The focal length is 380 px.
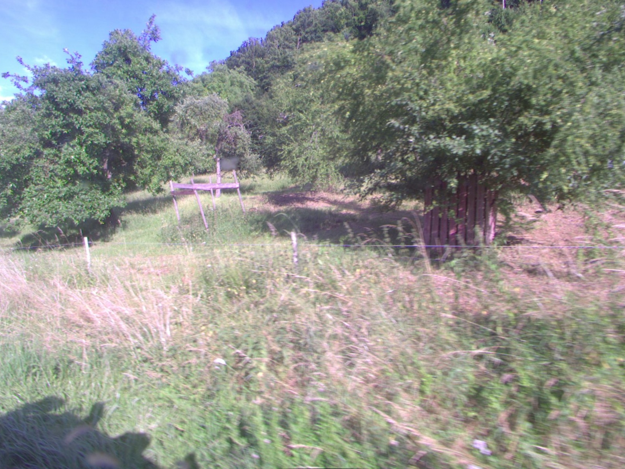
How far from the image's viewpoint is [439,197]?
8.50 m

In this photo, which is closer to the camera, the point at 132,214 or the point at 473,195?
the point at 473,195

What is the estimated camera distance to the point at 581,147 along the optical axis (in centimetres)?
492

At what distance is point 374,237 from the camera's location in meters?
10.9

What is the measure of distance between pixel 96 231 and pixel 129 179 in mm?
2700

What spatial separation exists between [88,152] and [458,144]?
505 inches

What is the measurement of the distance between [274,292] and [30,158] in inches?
524

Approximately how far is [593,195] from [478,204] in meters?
3.23

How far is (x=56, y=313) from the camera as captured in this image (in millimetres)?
5656

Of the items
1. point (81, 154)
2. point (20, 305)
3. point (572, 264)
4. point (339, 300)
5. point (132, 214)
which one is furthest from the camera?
point (132, 214)

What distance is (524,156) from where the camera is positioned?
23.3ft

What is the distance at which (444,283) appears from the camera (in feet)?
23.2

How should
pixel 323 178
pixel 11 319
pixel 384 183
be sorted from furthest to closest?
pixel 323 178, pixel 384 183, pixel 11 319

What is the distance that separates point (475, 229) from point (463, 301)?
227cm

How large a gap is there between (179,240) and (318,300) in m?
8.29

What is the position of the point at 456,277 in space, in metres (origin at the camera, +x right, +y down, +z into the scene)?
(2.82, 0.80, 7.42)

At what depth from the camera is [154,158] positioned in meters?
16.4

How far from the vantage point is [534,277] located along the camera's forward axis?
22.8ft

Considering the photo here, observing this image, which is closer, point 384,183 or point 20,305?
point 20,305

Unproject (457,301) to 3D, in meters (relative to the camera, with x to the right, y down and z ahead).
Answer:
(2.32, 1.04, 6.04)

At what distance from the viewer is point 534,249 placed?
902 centimetres

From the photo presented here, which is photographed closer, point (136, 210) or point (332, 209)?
point (332, 209)

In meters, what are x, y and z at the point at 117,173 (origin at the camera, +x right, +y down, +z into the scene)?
(-9.27, -2.80, 18.60)
